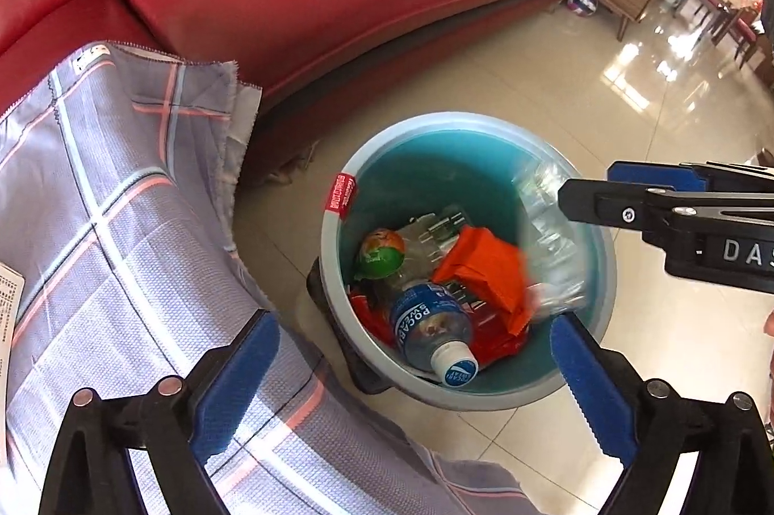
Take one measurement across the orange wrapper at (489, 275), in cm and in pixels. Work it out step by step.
Real size ~ 9.0 cm
Edges: (451, 247), (531, 305)
Apparent size = sqrt((531 - 451)**2 + (305 - 247)**2) = 99 px
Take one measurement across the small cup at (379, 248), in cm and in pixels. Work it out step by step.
Real size ~ 5.0 cm
Edges: (379, 231), (379, 279)
Apparent size = 279 - 231 = 48 px
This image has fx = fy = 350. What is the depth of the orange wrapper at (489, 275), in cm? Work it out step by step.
Distance from the camera = focal length * real size / apparent size = 350 * 9.0 / 99 = 31.8 cm
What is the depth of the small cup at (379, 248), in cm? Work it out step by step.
Distance from the camera = focal length * real size / apparent size = 350 * 5.0 / 48 = 36.5 cm
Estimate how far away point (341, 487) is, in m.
0.117
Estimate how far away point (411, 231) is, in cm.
39.0
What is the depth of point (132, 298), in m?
0.131
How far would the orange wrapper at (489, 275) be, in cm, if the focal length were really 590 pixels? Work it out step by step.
Distance from the camera = focal length * real size / apparent size = 590 * 9.0 / 99 = 53.6 cm
